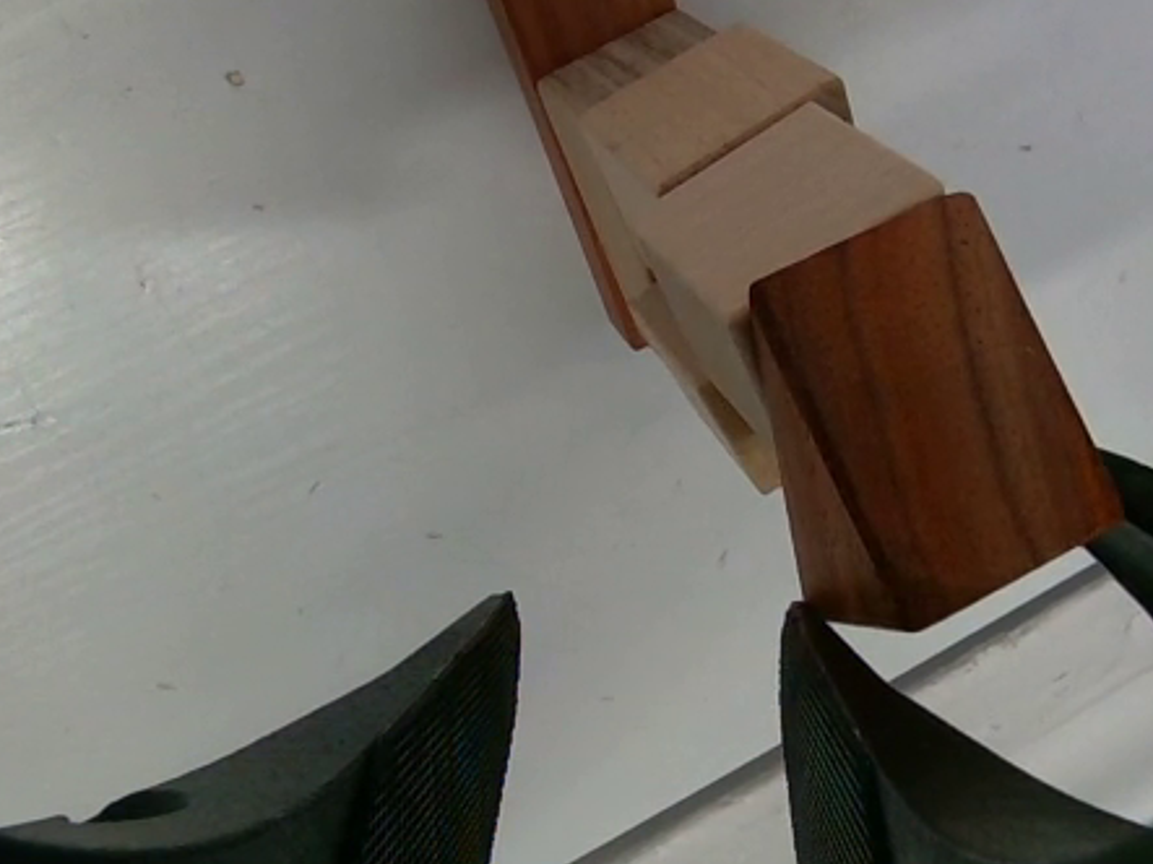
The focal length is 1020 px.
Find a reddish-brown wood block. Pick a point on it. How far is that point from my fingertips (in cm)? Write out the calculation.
Where the fingertips would meet: pixel (642, 614), depth ~ 14.9 cm
Reddish-brown wood block: pixel (938, 459), depth ~ 11.1 cm
Ahead = object depth - fingertip depth = 11.1 - 14.9 = -3.8 cm
Right of the fingertips ~ 3.4 cm
Down from the fingertips ~ -2.1 cm
Distance = sqrt(ahead**2 + right**2 + down**2) = sqrt((-3.8)**2 + 3.4**2 + (-2.1)**2) = 5.5 cm
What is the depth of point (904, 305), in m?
0.11
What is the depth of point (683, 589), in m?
0.30
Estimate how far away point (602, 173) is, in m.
0.15
